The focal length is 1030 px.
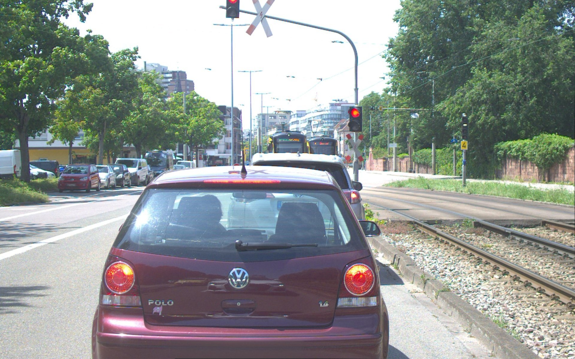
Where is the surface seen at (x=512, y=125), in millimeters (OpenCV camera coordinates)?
(15160, -3364, 68473)

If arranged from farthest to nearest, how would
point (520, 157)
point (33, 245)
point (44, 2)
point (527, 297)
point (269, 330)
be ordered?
point (520, 157), point (44, 2), point (33, 245), point (527, 297), point (269, 330)

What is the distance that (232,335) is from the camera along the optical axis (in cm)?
518

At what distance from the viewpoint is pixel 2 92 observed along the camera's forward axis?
1614 inches

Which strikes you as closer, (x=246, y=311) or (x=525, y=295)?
(x=246, y=311)

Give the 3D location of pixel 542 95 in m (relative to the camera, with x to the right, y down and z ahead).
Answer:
(17.32, -5.37, 69.16)

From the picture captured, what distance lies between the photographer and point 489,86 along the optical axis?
68.4m

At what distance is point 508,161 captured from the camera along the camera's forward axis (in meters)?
68.9

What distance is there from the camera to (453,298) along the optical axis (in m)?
10.9

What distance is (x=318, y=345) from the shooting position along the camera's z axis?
5.21 metres

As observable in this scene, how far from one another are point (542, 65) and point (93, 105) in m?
28.8

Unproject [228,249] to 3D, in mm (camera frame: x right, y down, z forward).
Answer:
(-325, 413, 5822)

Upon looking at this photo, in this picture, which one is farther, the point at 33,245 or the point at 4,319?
the point at 33,245

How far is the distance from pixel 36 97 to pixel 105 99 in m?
9.47

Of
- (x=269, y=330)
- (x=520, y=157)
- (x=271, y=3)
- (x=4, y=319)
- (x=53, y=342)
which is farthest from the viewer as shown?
(x=520, y=157)

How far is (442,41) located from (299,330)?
6843 cm

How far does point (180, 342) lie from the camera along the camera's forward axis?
16.9 ft

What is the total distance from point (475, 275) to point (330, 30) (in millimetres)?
17132

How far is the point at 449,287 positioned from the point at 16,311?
15.7ft

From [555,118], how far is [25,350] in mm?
62997

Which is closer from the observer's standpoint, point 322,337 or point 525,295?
point 322,337

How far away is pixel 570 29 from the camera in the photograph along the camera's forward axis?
68.9 m

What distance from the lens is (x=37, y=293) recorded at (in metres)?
11.6
